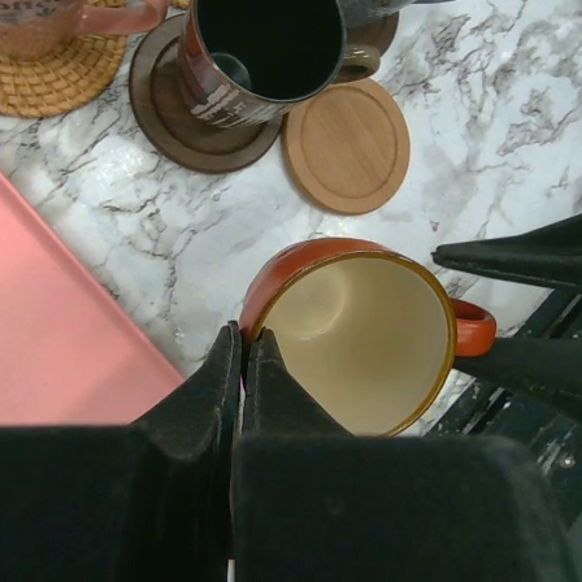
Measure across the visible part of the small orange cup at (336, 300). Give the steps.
True span: about 6.4 cm
Opposite edges: (280, 252), (439, 390)
Apparent span = sqrt((439 - 280)^2 + (390 - 252)^2) = 211 px
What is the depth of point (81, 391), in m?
0.263
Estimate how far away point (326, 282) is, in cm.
17.9
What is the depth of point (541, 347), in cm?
17.5
